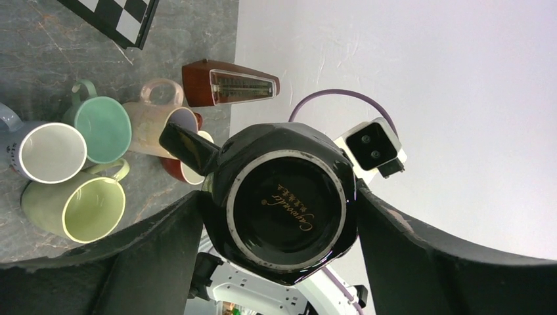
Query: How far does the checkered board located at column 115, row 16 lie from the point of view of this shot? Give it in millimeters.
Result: 407 mm.
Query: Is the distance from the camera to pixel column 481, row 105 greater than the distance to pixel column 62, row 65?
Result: Yes.
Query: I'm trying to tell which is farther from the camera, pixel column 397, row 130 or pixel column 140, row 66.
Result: Pixel column 397, row 130.
